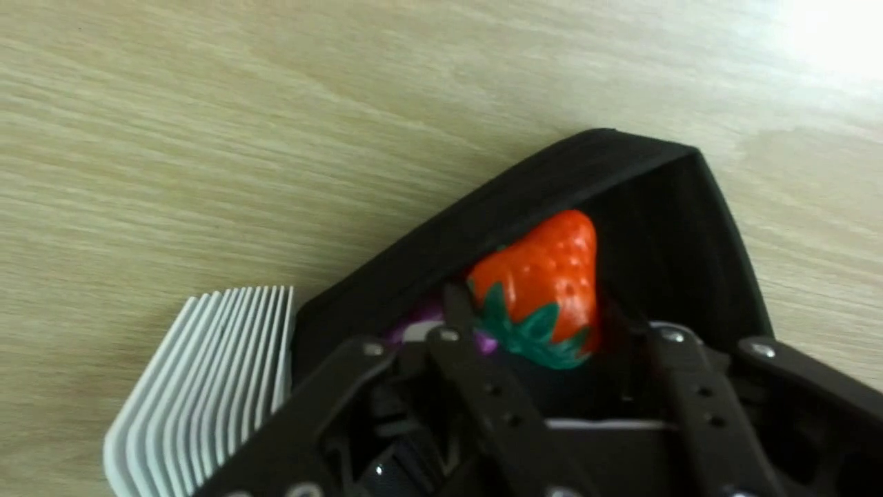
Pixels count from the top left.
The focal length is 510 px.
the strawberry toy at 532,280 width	0.04 metres
